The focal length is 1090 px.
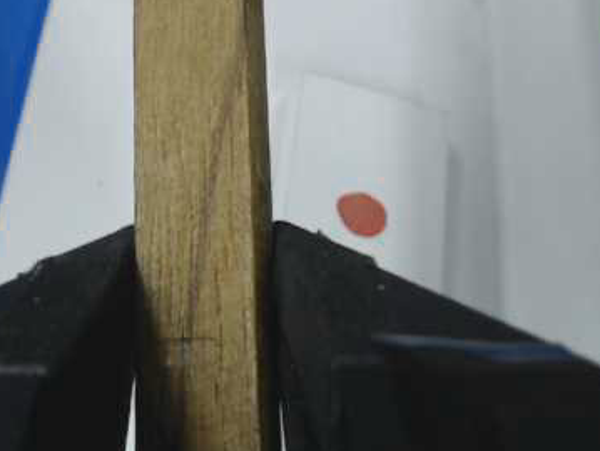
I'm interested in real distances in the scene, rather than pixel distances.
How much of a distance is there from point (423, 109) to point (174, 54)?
0.249 meters

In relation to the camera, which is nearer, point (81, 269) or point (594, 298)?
point (81, 269)

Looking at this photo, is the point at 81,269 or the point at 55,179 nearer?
the point at 81,269

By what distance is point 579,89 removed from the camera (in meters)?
0.421

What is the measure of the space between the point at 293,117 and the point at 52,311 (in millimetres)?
266

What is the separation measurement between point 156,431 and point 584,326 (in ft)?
0.908

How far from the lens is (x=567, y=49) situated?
1.404 feet

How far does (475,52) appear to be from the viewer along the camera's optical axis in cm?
41.2

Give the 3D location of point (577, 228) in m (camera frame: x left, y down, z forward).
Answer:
(-0.099, 0.001, 0.396)

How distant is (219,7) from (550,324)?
0.266 m

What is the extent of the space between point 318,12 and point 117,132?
0.092 m

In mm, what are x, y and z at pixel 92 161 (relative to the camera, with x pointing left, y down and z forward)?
(66, -21, 345)

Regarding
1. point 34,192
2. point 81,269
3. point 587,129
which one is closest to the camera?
point 81,269

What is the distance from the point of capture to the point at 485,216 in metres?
0.384

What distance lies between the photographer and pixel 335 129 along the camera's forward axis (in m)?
0.363

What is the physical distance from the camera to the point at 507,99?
40.8 cm

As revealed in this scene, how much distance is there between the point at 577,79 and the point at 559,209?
0.192 ft

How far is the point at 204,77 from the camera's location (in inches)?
5.36

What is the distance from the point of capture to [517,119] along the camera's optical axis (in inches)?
15.96

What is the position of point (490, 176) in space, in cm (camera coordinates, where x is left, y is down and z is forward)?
(-6.7, -1.8, 39.1)

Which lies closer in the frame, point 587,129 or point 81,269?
point 81,269

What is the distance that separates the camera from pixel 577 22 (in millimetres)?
435

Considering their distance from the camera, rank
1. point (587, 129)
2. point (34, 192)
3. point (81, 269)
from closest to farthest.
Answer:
point (81, 269)
point (34, 192)
point (587, 129)
